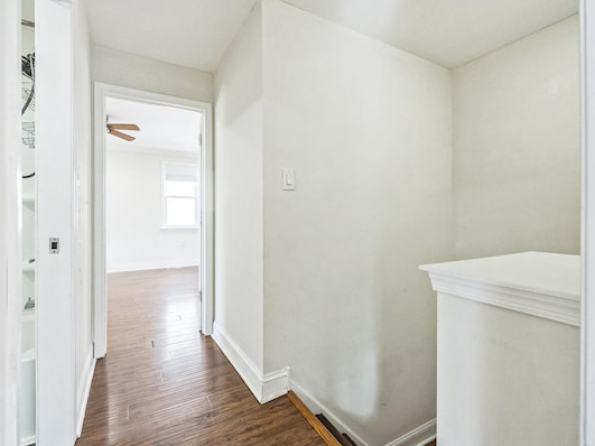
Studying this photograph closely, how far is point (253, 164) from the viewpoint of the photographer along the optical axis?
168cm

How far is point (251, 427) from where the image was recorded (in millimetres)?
1382

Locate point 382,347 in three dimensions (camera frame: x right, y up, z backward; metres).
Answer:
(0.61, -0.92, -2.08)

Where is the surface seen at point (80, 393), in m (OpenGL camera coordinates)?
(-1.14, -0.89, -1.37)

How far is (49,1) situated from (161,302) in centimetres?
304

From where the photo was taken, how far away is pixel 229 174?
2070 mm

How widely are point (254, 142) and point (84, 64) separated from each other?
3.81ft

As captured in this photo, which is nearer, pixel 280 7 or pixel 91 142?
pixel 280 7

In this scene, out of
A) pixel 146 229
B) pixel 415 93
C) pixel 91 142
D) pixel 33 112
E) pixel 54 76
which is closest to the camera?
pixel 54 76

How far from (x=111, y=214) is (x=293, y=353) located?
4939 mm

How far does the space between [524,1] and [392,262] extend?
186 cm

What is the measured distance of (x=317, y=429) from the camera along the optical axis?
138cm

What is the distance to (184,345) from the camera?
2.23m

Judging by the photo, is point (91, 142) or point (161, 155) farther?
point (161, 155)

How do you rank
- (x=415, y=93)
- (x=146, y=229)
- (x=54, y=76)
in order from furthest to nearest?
(x=146, y=229) → (x=415, y=93) → (x=54, y=76)

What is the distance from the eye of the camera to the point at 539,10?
6.15 ft

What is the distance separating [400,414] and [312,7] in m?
2.92

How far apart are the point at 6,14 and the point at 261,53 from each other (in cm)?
129

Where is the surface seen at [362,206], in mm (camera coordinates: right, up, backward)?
(450, 118, -1981)

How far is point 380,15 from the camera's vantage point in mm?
1806

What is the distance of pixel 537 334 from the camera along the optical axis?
765mm

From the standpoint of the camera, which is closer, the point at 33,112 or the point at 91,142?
the point at 33,112

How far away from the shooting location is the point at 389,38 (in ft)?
6.78
